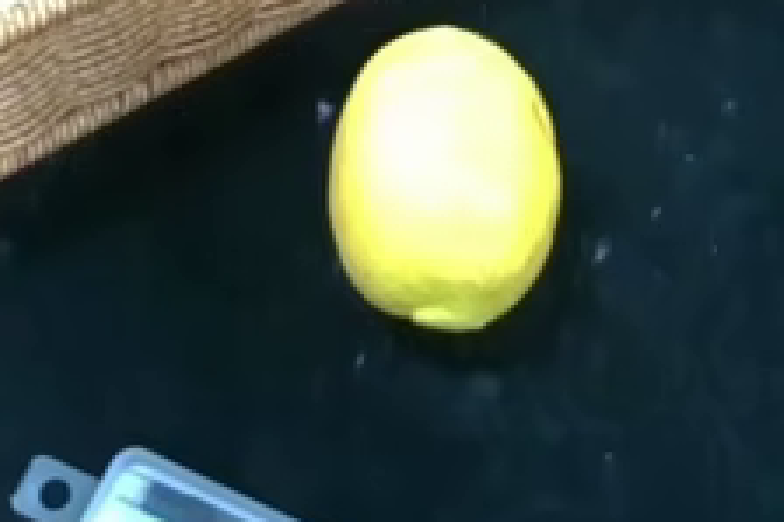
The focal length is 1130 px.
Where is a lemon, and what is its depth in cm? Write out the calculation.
Pixel: (442, 148)
Edge pixels: (444, 29), (444, 327)
Apparent span = 327 − 29 = 298 px
Physical span ≈ 7.7 cm
Distance = focal length × physical span / apparent span = 1130 × 7.7 / 298 = 29.2 cm
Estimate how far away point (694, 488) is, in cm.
29.7
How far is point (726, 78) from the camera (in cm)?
35.6
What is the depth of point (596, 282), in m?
0.323
